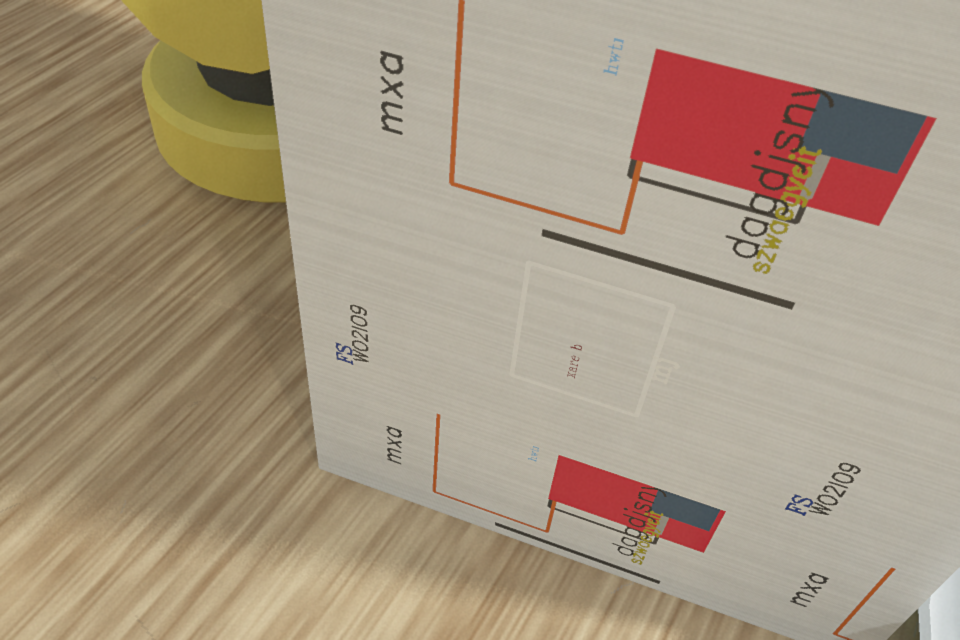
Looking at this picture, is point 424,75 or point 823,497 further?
point 823,497

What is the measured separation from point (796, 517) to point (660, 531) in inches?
1.57

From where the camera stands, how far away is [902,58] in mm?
138

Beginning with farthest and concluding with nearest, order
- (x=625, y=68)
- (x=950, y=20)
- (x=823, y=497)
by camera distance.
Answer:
(x=823, y=497) > (x=625, y=68) > (x=950, y=20)

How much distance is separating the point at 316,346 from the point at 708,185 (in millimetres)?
123

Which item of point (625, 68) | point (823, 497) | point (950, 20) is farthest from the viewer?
point (823, 497)

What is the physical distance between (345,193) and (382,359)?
55 millimetres

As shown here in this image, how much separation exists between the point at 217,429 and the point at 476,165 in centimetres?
16.5

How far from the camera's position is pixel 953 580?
0.862ft

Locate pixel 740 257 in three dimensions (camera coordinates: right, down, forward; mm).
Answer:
(51, -12, 175)

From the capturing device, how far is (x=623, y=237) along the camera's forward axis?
182 millimetres

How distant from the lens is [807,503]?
8.70 inches

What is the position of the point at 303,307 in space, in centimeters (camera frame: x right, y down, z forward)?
(-4.6, -0.3, 23.6)

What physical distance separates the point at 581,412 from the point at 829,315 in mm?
70

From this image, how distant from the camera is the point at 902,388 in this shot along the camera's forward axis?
18.5 centimetres

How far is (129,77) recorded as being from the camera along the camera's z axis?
433 mm

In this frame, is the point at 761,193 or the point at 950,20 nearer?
the point at 950,20

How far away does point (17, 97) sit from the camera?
16.42 inches

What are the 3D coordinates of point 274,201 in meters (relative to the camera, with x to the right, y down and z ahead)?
(-0.086, -0.049, 0.375)

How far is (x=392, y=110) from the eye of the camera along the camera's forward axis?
18.0cm

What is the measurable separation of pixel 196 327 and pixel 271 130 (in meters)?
0.085

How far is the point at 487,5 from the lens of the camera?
15.6cm

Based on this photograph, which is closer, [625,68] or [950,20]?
[950,20]
